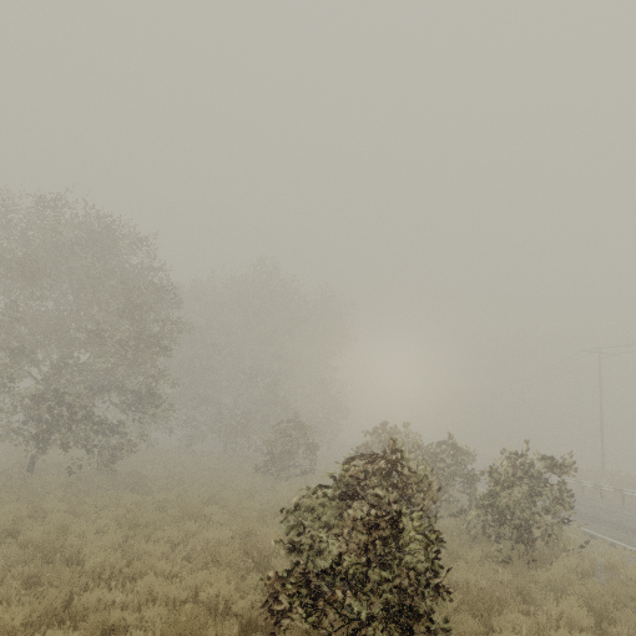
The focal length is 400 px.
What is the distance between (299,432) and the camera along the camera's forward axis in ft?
79.7

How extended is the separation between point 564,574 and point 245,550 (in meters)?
6.83

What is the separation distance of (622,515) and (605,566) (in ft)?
32.7

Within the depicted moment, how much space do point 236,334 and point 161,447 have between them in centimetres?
1269

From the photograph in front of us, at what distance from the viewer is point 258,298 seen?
32891mm

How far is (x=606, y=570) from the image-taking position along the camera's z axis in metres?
9.81

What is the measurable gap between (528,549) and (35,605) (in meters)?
10.5

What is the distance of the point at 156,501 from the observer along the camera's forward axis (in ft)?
47.5

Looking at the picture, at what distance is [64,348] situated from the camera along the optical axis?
19.1m

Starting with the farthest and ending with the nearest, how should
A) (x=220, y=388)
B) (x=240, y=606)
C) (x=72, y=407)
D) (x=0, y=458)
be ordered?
(x=220, y=388) → (x=0, y=458) → (x=72, y=407) → (x=240, y=606)

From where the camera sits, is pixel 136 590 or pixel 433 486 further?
pixel 136 590

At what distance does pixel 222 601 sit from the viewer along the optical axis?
6315mm

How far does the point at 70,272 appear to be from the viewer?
18.6 meters

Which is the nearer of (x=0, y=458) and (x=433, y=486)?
(x=433, y=486)

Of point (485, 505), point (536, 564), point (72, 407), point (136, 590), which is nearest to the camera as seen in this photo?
point (136, 590)

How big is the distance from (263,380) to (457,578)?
85.6ft

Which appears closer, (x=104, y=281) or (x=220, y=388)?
(x=104, y=281)

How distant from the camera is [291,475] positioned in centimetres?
2235

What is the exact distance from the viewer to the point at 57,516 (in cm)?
1050

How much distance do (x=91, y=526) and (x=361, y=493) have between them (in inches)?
271

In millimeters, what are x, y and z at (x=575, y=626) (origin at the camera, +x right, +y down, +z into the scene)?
(4254, 5095, 6364)

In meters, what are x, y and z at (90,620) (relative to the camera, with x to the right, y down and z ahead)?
(-3.03, 4.07, 5.67)
